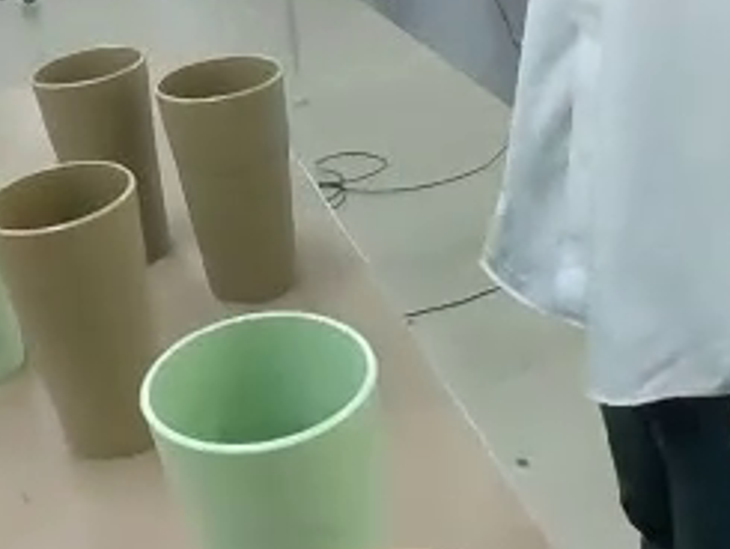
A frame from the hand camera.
Can u tell how long the grey-brown cup @ (x=108, y=335) is
Answer in cm. Number only.
17.0
How far should the jaws open to grab the grey-brown cup @ (x=108, y=335)? Answer in cm. Number only.
7.1
The grey-brown cup @ (x=108, y=335) — depth? Answer in cm. Number only.
57.6
Next, the distance between the mint cup @ (x=260, y=407) and the grey-brown cup @ (x=108, y=335). Answer in cm. Number only.
16.1
